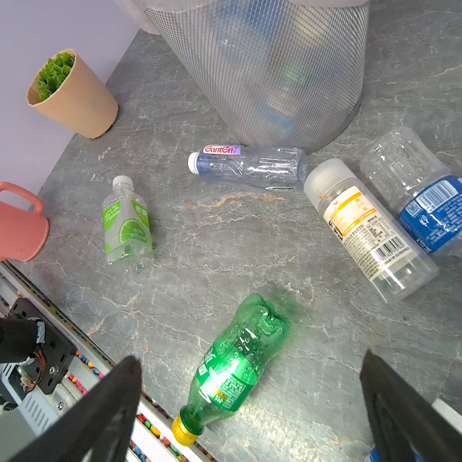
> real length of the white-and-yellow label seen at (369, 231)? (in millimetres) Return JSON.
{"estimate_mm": 82}
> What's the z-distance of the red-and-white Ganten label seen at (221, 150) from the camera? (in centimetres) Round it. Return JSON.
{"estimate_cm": 37}
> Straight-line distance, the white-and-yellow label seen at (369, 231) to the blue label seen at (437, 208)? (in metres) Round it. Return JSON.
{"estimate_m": 0.06}
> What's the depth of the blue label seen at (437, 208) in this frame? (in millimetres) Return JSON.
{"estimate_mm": 240}
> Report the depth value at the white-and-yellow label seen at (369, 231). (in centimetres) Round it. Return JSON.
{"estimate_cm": 26}
